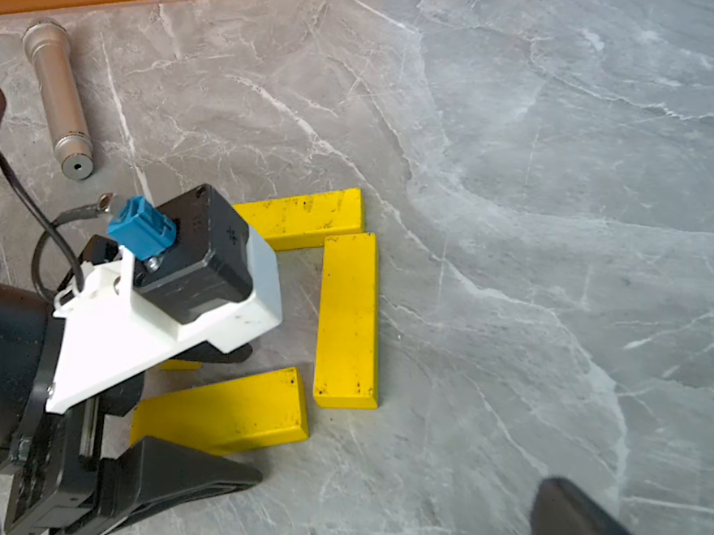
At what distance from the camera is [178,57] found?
19.21 inches

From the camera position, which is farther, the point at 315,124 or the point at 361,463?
the point at 315,124

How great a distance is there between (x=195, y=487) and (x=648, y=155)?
29.0cm

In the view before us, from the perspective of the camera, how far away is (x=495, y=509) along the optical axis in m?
0.251

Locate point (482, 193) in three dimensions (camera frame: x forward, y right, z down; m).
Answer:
(0.339, 0.071, -0.043)

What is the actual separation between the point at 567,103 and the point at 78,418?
0.326 metres

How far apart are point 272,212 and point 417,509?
0.172m

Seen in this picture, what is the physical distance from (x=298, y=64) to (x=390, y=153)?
0.443 feet

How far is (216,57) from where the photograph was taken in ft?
1.555

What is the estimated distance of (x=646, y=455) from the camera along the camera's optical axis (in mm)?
255

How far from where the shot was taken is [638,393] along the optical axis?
0.878 feet

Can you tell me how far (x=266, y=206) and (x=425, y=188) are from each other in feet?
0.328

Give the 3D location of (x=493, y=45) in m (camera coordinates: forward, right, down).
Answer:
(0.409, 0.097, -0.154)

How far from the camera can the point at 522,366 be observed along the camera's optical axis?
0.920 feet

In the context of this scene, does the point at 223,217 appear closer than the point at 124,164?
Yes

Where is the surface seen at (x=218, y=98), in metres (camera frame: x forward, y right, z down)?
(0.438, -0.119, -0.134)

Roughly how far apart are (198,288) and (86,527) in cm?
11.2

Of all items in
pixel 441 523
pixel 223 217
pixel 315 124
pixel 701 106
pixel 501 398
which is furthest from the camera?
pixel 315 124

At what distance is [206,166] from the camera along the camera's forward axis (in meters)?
0.396

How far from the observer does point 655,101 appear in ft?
1.156

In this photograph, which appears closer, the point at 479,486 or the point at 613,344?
the point at 479,486

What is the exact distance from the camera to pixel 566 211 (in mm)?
322

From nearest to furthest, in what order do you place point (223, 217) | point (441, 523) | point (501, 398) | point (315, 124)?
point (223, 217) → point (441, 523) → point (501, 398) → point (315, 124)
